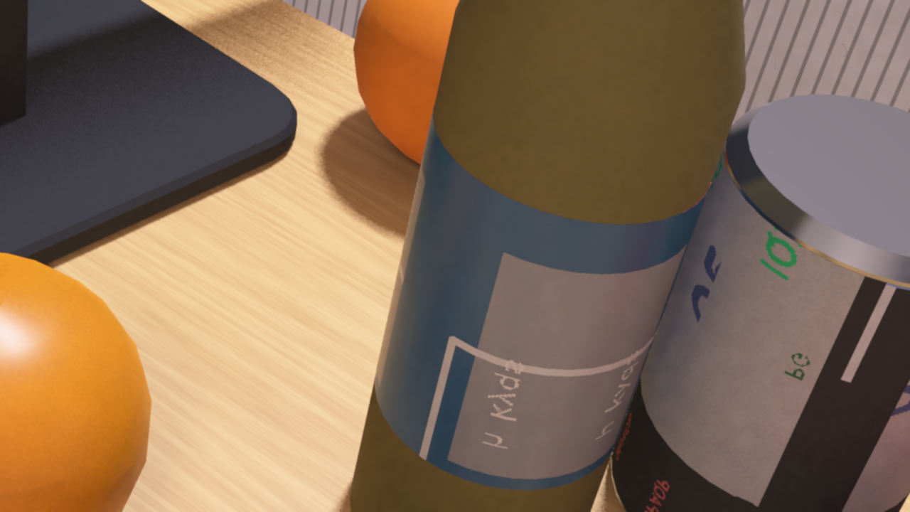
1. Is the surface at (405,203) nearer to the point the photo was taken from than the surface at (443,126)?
no
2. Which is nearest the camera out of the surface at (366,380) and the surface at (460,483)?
the surface at (460,483)
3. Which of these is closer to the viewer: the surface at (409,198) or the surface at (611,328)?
the surface at (611,328)
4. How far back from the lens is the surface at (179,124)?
46.9 cm
